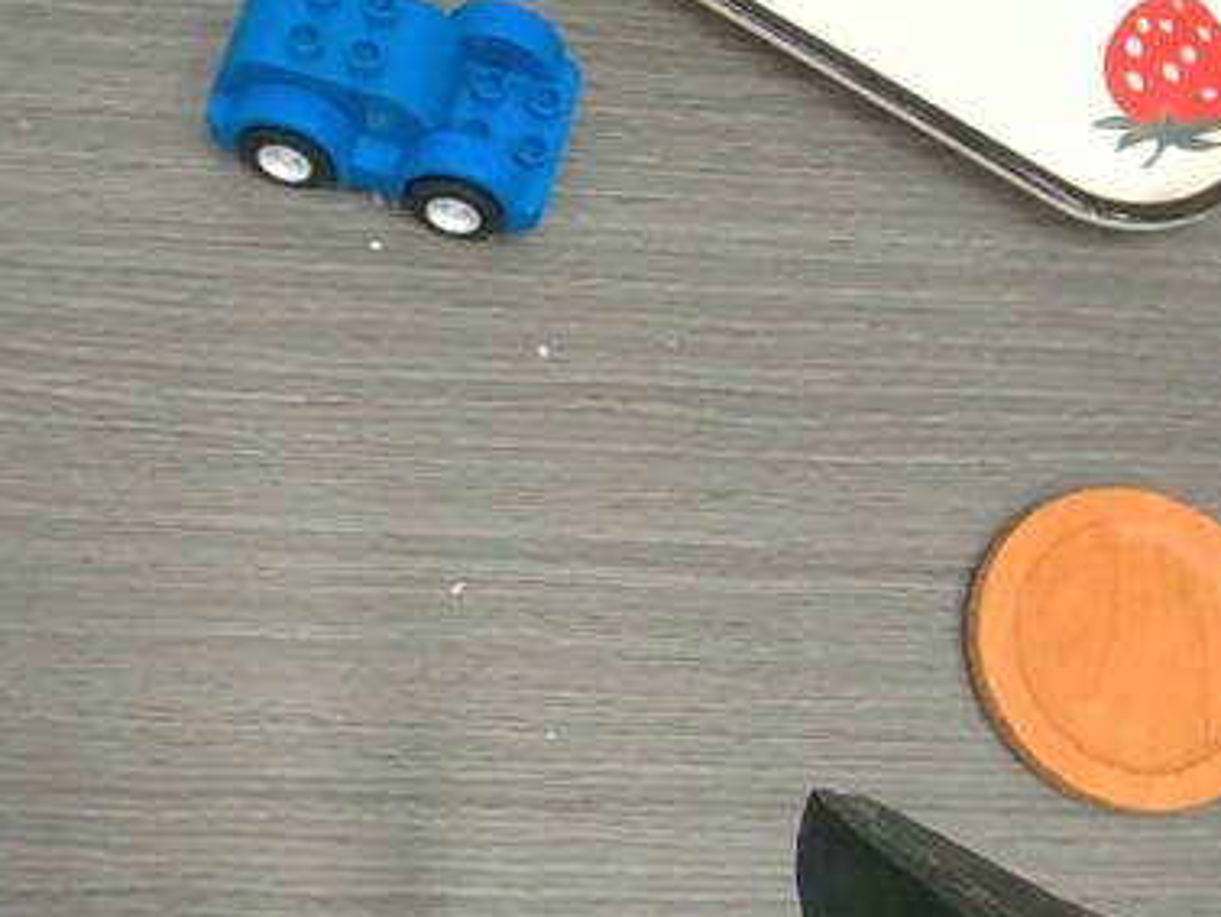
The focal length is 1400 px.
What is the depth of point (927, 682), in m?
0.373
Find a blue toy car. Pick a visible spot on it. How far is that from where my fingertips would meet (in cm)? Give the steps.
Where the fingertips would meet: pixel (384, 818), depth ~ 14.9 cm
Blue toy car: pixel (390, 98), depth ~ 36.2 cm
Forward = object depth - fingertip depth = 36.2 - 14.9 = 21.3 cm
Right of the fingertips ~ -0.3 cm
Down from the fingertips ~ -16.0 cm
Straight-line distance = sqrt(forward**2 + right**2 + down**2) = sqrt(21.3**2 + (-0.3)**2 + (-16.0)**2) = 26.6 cm
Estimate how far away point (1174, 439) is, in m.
0.396
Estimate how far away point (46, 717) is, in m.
0.353
